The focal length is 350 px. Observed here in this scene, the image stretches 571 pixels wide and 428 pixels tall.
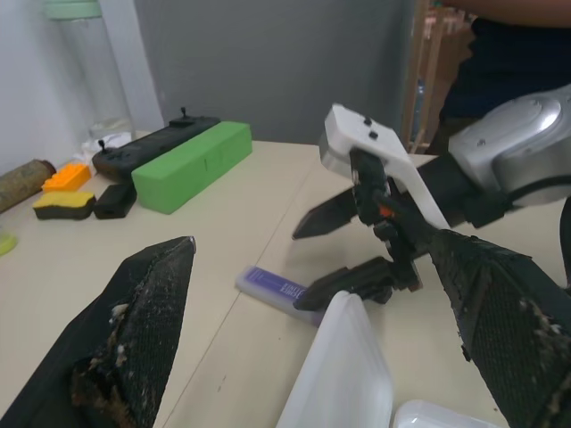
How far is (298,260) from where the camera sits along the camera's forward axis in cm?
34.3

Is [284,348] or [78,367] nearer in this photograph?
[78,367]

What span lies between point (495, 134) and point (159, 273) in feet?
0.67

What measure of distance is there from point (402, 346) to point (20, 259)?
40.3 cm

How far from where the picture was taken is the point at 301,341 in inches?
10.53

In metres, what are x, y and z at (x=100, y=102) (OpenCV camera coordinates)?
(-0.306, -0.187, 0.573)

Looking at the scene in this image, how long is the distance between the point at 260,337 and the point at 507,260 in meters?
0.23

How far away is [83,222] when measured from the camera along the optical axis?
1.435 ft

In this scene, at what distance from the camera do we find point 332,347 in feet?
0.52

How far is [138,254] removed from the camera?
8.2 cm

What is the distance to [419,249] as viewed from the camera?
0.755 feet

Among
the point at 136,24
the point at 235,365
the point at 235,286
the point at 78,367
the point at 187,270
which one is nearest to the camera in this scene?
the point at 78,367

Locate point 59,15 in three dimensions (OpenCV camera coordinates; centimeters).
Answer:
(-31.2, -27.6, 47.6)

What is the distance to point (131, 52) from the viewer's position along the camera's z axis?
671mm

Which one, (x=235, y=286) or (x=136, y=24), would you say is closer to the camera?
(x=235, y=286)

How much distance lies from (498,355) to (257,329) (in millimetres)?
227

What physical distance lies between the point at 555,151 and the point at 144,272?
211 mm

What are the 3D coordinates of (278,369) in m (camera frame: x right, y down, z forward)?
(-0.005, 0.110, 0.250)

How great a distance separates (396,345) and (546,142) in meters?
0.16

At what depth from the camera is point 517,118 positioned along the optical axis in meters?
0.20

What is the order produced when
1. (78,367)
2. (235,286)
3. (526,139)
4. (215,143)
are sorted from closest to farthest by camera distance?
(78,367) → (526,139) → (235,286) → (215,143)

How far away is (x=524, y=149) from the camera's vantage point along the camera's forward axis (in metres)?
0.19

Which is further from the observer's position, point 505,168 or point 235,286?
point 235,286
